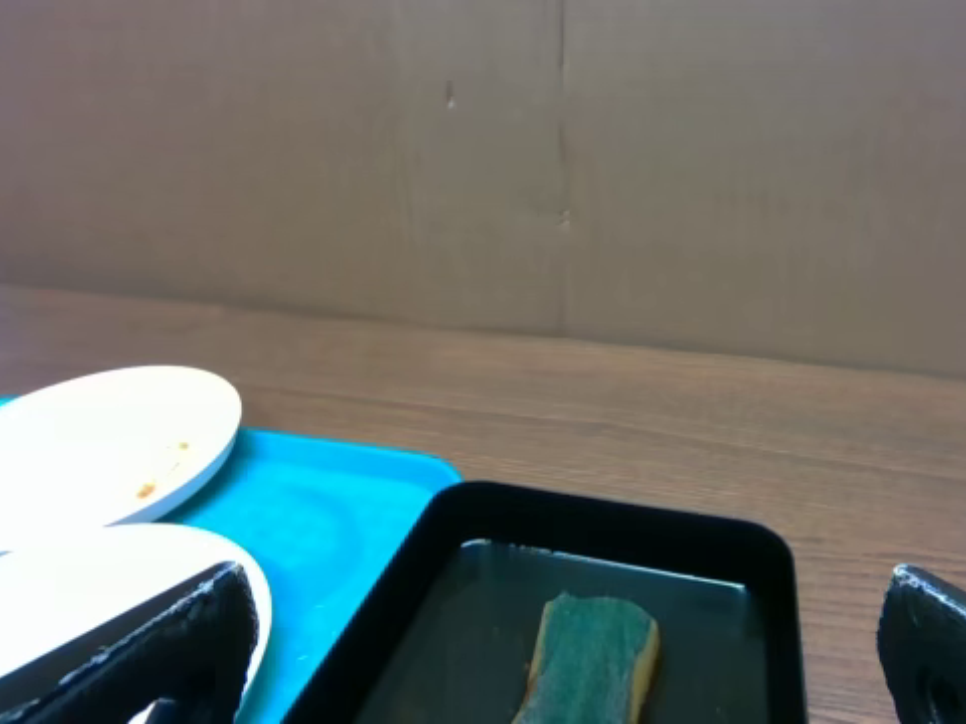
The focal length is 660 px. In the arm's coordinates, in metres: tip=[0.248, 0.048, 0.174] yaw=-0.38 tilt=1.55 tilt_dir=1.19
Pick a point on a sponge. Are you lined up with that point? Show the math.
Sponge: at (598, 634)
Where the gripper would land if lowered straight down: below the picture
Gap right in the picture ≈ 0.015 m
Gap up in the picture ≈ 0.135 m
Picture right, in the arm's axes = (cos(yaw), sin(yaw)) = (cos(-0.38), sin(-0.38)) = (0.929, -0.371)
Picture up, in the arm's axes = (-sin(yaw), cos(yaw)) = (0.371, 0.929)
Move = gap right × picture right + gap up × picture up = 0.015 × (0.929, -0.371) + 0.135 × (0.371, 0.929) = (0.064, 0.120) m
New position = tip + move = (0.248, 0.048) + (0.064, 0.120) = (0.312, 0.168) m
Length of the move = √(0.064² + 0.120²) = 0.136 m
Lined up (within 0.02 m)? 0.136 ≥ 0.02, so no
